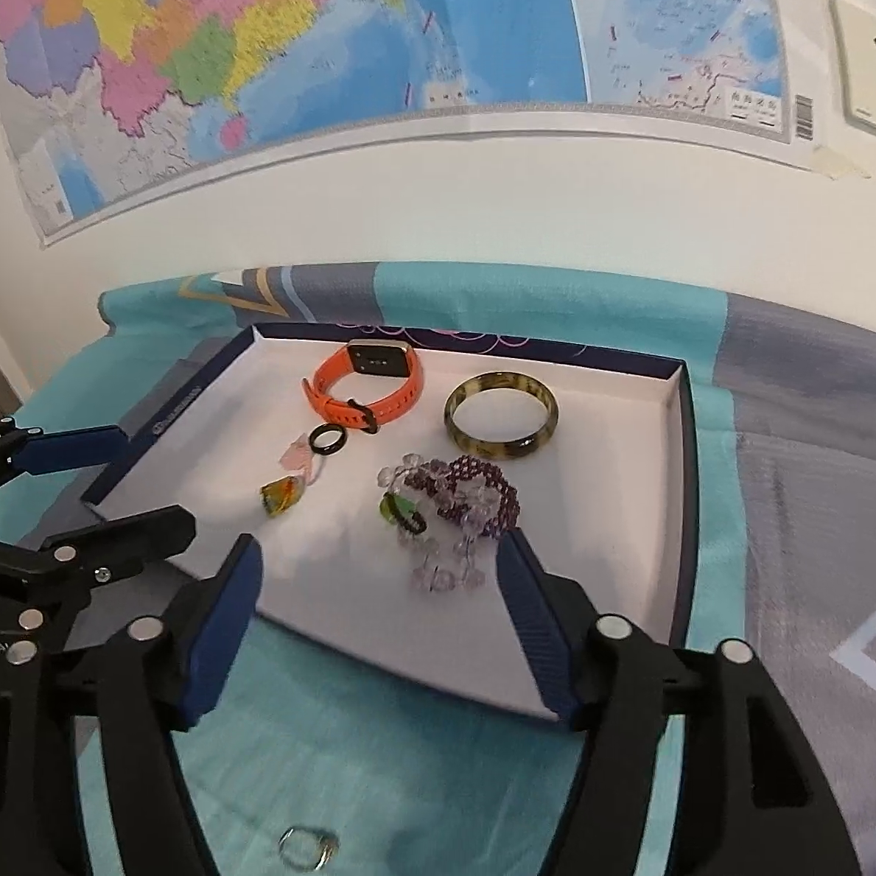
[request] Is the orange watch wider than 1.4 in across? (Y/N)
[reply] Y
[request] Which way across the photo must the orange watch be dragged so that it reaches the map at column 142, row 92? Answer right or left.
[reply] Left
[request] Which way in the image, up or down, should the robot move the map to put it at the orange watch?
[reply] Down
